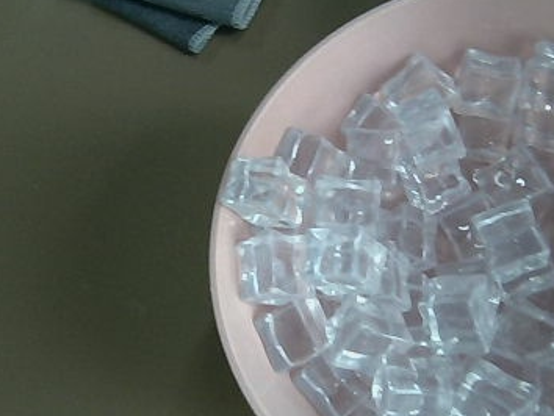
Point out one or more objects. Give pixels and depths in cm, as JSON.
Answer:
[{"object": "pink ice bowl", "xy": [285, 385], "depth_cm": 26.6}]

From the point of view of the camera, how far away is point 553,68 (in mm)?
286

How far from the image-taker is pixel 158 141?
40.9cm

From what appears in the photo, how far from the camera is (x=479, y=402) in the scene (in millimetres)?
249

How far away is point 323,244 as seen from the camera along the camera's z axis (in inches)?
10.63

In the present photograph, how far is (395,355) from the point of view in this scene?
261mm

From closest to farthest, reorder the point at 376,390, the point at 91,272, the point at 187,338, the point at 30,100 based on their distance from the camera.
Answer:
the point at 376,390, the point at 187,338, the point at 91,272, the point at 30,100

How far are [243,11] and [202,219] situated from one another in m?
0.123

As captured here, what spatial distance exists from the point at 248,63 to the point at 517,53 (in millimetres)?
165

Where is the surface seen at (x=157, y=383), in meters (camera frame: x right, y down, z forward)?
(-0.059, 0.086, 0.355)

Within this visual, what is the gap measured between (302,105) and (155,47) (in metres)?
0.172

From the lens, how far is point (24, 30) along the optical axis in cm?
47.0

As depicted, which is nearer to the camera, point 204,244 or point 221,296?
point 221,296

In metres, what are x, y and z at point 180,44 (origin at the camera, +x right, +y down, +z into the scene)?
(-0.055, -0.094, 0.427)

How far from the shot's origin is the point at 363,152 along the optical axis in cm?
28.9

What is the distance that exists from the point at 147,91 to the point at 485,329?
248 millimetres

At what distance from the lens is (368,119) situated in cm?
30.0

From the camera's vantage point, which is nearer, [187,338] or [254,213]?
[254,213]
